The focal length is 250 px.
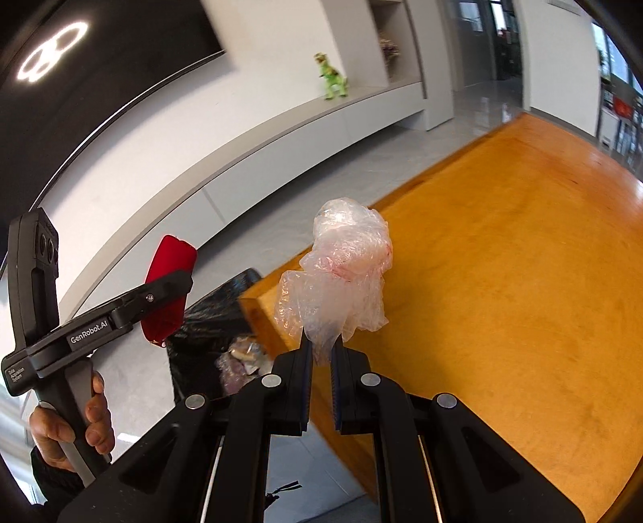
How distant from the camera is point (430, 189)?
251 mm

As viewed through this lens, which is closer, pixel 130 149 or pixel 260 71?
pixel 130 149

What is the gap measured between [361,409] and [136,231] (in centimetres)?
91.4

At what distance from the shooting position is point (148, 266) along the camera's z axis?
0.730 metres

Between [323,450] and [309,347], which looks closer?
[309,347]

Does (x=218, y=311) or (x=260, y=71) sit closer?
(x=218, y=311)

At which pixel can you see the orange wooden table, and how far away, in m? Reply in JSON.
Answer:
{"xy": [502, 261], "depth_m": 0.171}

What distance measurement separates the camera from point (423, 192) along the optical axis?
250mm

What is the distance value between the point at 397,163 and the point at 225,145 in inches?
32.01

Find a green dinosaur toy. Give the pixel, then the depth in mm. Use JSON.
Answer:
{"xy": [331, 76], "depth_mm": 841}

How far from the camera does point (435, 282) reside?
0.181 m

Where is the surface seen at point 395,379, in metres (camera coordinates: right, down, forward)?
(0.049, 0.071, 0.146)

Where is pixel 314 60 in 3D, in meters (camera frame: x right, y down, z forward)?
(-0.033, -1.042, 0.890)

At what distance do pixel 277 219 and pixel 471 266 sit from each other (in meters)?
0.963

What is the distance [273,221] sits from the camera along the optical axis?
1.064 meters

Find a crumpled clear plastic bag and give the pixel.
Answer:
(341, 282)

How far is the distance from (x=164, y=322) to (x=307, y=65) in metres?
1.276

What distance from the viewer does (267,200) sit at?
1.188m

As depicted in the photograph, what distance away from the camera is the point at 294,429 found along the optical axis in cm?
6.2

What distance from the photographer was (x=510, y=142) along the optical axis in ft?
0.928
